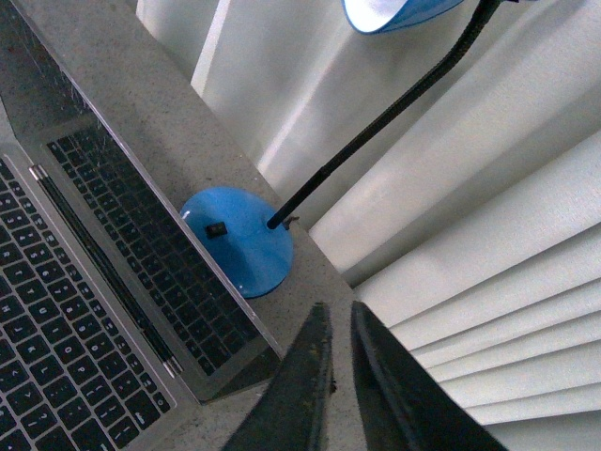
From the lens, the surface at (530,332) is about 35 cm away.
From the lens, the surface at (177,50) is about 56 cm away.
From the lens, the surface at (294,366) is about 7 cm away.
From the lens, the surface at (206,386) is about 32 cm away.
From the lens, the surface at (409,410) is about 6 cm away.
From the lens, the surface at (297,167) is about 48 cm away.
